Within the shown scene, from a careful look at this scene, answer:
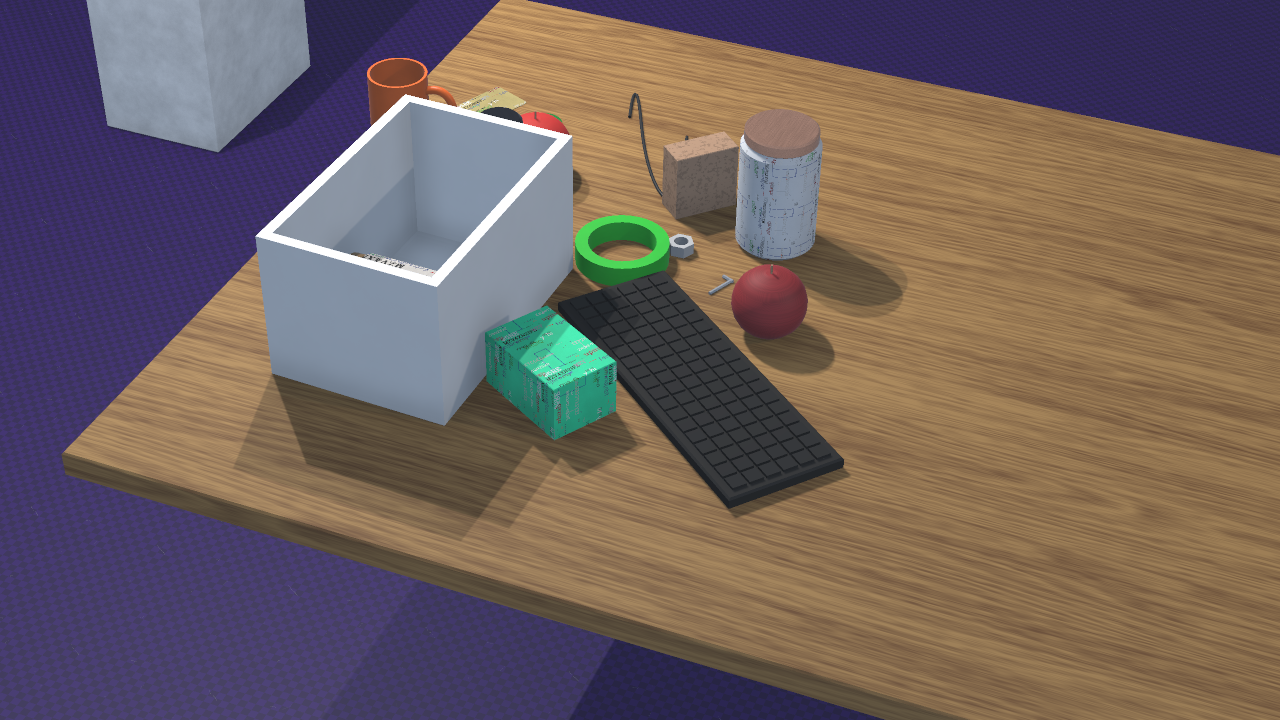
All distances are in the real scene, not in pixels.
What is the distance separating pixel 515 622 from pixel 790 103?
0.83 meters

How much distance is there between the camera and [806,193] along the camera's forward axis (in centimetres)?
221.1

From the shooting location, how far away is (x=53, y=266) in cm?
347.8

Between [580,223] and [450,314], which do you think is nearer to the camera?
[450,314]

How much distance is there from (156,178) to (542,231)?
1.76 metres

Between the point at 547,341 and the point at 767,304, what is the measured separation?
0.24 m

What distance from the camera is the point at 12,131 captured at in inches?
150.41

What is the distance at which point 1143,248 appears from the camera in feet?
7.52

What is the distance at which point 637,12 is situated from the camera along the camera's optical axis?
422.9 cm

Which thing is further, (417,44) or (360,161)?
(417,44)

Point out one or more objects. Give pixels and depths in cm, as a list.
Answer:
- nut (681, 246): 225.6 cm

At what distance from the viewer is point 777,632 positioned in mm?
1806

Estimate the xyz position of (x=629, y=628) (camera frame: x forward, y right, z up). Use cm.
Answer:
(182.0, -0.9, -24.0)

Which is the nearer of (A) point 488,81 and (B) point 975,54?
(A) point 488,81

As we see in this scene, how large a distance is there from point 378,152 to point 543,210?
190 mm

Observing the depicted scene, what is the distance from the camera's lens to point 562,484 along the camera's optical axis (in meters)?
1.96

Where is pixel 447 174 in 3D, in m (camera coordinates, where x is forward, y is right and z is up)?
(2.225, -0.210, 0.203)

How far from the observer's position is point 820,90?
100.67 inches
